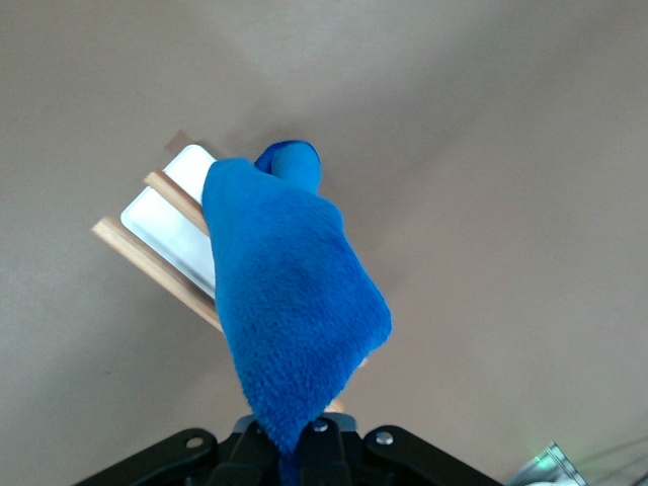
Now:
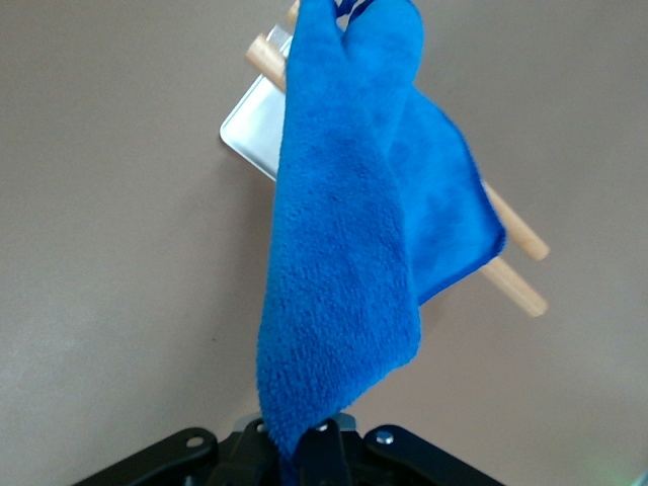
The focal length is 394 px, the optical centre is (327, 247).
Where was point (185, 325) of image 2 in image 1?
[84, 360]
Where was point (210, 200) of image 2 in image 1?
[111, 268]
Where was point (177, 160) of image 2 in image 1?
[84, 234]
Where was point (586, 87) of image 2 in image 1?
[466, 200]
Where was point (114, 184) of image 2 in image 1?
[29, 248]
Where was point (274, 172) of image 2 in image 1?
[168, 251]
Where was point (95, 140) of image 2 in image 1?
[14, 212]
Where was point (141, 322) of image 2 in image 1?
[47, 354]
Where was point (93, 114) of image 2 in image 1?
[13, 192]
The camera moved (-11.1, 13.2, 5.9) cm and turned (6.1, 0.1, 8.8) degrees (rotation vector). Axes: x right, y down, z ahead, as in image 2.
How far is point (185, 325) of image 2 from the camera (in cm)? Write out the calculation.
Match in image 1: (84, 360)
Lens distortion: small
Corrected for the turn = (84, 360) rotated by (-6.1, -0.1, -8.8) degrees = (97, 445)
Disparity in y = 445 − 325 = 120 px
Pixels from centre = 445 − 247 = 198 px
Depth = (focal length × move down − pixels from centre × move ahead) ÷ disparity = (394 × 13.2 − 198 × 5.9) ÷ 120 = (5200.8 − 1168.2) ÷ 120 = 4032.6 ÷ 120 = 33.6 cm
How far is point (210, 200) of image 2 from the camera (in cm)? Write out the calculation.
Match in image 1: (111, 268)
Lens distortion: small
Corrected for the turn = (111, 268) rotated by (-6.1, -0.1, -8.8) degrees = (116, 344)
Disparity in y = 344 − 200 = 144 px
Pixels from centre = 344 − 247 = 97 px
Depth = (focal length × move down − pixels from centre × move ahead) ÷ disparity = (394 × 13.2 − 97 × 5.9) ÷ 144 = (5200.8 − 572.3) ÷ 144 = 4628.5 ÷ 144 = 32.1 cm
